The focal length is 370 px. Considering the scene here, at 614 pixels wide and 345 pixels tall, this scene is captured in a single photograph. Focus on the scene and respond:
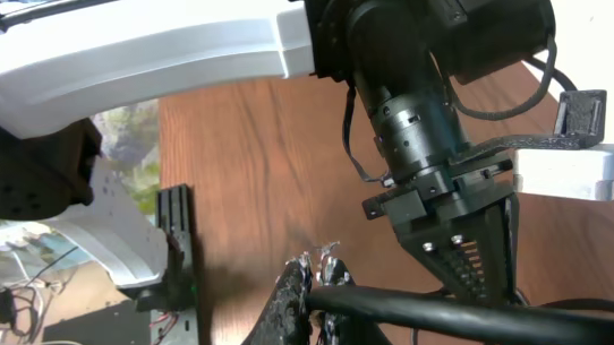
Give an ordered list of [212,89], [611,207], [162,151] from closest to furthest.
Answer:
[611,207], [162,151], [212,89]

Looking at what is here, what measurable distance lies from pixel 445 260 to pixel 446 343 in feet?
1.14

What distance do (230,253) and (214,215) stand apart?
0.278 feet

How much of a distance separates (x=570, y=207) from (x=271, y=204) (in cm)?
50.2

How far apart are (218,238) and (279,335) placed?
610 mm

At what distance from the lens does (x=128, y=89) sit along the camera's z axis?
0.20 meters

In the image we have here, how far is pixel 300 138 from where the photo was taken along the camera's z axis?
0.74 m

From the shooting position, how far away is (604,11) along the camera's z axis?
56.8 centimetres

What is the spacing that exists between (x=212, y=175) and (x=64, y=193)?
470 millimetres

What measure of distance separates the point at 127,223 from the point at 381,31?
30.2cm

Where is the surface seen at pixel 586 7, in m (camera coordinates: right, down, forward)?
(0.463, -0.274, 0.594)

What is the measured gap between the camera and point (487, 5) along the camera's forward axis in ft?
0.70

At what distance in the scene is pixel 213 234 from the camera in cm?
65.3

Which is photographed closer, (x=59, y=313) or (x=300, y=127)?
(x=300, y=127)

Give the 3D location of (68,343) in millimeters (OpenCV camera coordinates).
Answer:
(-945, 678, 1466)

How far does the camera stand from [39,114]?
19.6 centimetres

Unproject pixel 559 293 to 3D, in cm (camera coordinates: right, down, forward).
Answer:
(36.5, 17.5, 52.9)

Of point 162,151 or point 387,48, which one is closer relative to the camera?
point 387,48

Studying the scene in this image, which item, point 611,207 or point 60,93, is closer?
point 60,93

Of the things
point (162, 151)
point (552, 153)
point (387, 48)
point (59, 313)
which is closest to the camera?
point (552, 153)

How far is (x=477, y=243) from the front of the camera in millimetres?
218

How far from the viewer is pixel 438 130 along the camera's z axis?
22.7 cm

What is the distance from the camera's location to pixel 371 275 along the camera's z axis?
578mm
